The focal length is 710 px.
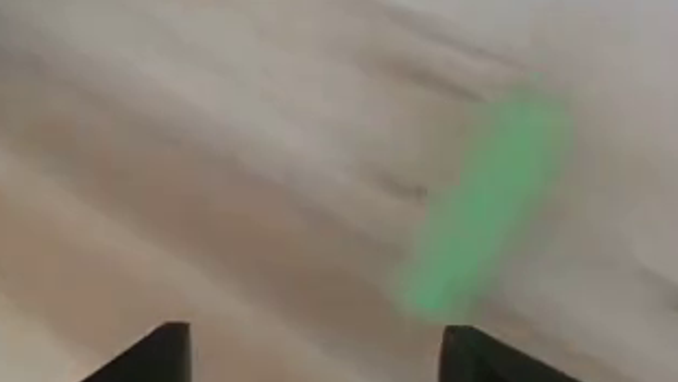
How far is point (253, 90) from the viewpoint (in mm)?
183

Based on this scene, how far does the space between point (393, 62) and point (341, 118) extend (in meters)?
0.019

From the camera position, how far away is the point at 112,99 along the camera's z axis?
192 mm

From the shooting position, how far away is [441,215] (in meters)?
0.180

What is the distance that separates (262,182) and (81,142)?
5.5 centimetres

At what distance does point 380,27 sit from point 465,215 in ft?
0.164

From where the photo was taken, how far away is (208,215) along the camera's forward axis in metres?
0.193

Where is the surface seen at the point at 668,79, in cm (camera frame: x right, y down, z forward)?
(7.1, -2.4, 16.4)

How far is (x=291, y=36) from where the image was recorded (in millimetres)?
178

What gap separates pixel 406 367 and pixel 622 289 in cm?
5.6

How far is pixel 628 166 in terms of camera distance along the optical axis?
16.9 cm

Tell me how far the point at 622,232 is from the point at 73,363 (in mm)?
161

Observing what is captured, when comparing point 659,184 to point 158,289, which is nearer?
point 659,184

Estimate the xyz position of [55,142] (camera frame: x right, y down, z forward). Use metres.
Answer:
(-0.083, -0.014, 0.198)

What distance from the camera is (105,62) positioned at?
19.0 centimetres

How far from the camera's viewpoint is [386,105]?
0.177 m

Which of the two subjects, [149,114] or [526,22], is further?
[149,114]

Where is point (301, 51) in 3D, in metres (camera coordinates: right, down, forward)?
(-0.010, -0.035, 0.179)

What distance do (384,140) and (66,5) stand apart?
94 millimetres

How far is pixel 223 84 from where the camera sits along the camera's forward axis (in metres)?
0.184

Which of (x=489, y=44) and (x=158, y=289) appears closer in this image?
(x=489, y=44)
